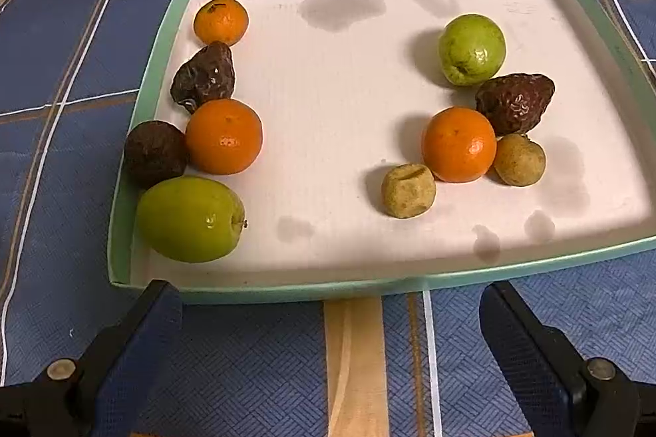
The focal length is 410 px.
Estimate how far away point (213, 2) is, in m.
0.240
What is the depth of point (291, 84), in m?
0.234
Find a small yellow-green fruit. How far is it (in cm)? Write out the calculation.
Position in the image: (408, 189)
Endpoints: (381, 196), (435, 185)
Span in pixels = sqrt((435 - 381)^2 + (196 - 185)^2) = 55 px
Real span ≈ 2.4 cm
Depth = focal length * real span / span in pixels = 410 * 2.4 / 55 = 17.9 cm
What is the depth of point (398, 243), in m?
0.182
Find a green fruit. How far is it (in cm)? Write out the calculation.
Position in the image: (190, 219)
Endpoints: (190, 176), (190, 262)
Span in pixels = 262 - 176 = 86 px
Real span ≈ 3.7 cm
Depth = focal length * real span / span in pixels = 410 * 3.7 / 86 = 17.6 cm
